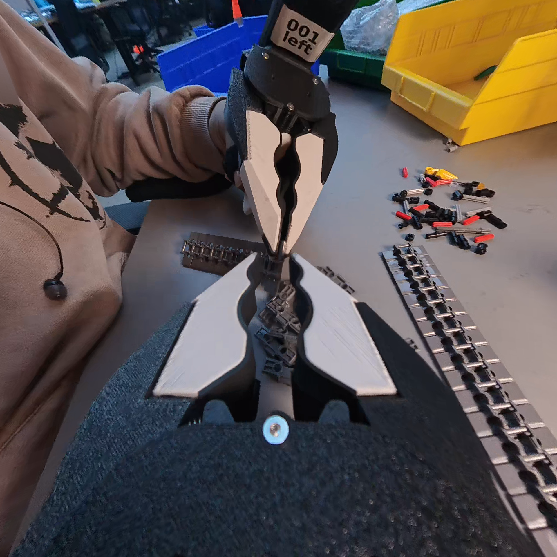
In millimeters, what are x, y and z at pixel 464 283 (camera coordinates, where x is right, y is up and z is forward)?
(153, -4, 192)

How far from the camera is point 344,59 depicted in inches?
17.86

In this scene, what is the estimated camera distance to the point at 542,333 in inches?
6.39

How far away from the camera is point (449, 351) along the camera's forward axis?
16.2 cm

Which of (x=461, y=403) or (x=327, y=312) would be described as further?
(x=461, y=403)

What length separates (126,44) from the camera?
328.7 cm

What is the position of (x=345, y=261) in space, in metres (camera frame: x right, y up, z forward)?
(0.064, 0.016, 0.223)

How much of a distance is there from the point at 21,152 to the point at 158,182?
0.472 feet

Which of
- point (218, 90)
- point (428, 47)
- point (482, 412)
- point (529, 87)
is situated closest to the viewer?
point (482, 412)

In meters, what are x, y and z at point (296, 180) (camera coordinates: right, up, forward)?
(0.013, 0.071, 0.169)

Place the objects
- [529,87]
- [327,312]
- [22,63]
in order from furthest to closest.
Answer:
1. [529,87]
2. [22,63]
3. [327,312]

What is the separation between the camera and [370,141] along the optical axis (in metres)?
0.345

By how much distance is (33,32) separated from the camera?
238mm

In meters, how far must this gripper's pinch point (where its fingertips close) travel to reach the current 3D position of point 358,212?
0.152

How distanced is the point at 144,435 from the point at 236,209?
10.78 inches

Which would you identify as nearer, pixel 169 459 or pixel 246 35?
pixel 169 459

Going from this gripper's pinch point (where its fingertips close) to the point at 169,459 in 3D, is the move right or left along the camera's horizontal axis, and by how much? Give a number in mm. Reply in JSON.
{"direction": "left", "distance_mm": 22}

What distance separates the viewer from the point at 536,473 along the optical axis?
118mm

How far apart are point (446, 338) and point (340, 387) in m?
0.143

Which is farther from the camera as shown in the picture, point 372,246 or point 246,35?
point 246,35

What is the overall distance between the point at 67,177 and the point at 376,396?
0.340 meters

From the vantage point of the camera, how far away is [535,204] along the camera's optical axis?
0.755 feet

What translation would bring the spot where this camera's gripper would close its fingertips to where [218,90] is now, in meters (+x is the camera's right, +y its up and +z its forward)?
(-0.141, 0.426, 0.393)

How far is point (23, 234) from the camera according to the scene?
180mm

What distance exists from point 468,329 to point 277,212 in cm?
16.0

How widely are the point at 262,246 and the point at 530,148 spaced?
348 mm

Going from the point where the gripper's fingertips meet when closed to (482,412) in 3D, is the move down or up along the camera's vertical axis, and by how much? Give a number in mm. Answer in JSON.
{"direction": "down", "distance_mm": 94}
